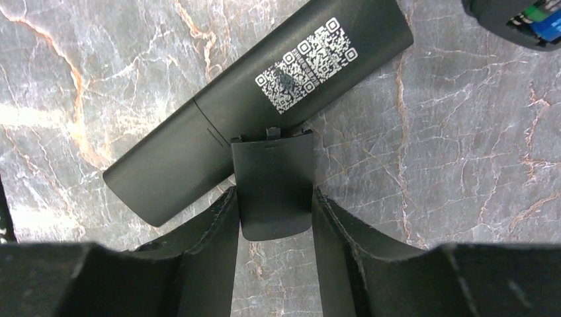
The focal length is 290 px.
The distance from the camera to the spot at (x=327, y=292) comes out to 93 millimetres.
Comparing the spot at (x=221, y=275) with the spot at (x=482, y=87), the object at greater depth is the spot at (x=482, y=87).
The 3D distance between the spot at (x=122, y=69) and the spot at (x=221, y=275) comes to 106 millimetres.
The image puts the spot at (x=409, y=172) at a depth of 149 millimetres.
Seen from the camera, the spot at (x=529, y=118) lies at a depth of 140 millimetres.
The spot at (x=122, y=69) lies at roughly 133 millimetres from the camera.
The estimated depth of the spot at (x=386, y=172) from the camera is 149 millimetres.
